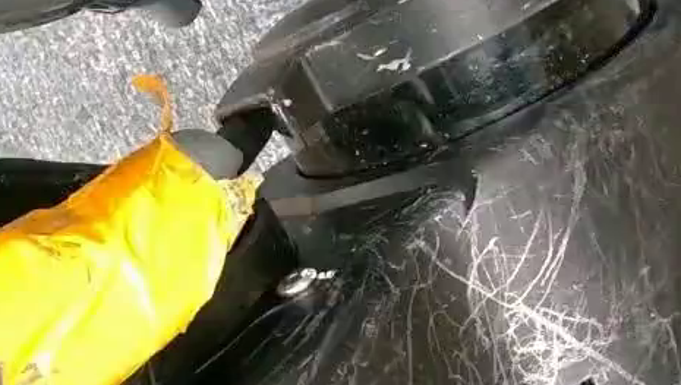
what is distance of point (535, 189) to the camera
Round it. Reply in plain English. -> Seen from the camera, point (535, 189) lies at a depth of 12 centimeters.
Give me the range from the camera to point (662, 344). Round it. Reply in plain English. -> The distance from the camera to point (662, 344) is 13 centimeters.
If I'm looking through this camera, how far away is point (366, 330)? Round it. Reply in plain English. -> The camera depth at point (366, 330) is 10 centimeters.
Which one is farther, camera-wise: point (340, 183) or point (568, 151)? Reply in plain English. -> Comparing point (568, 151) and point (340, 183), the more distant object is point (340, 183).
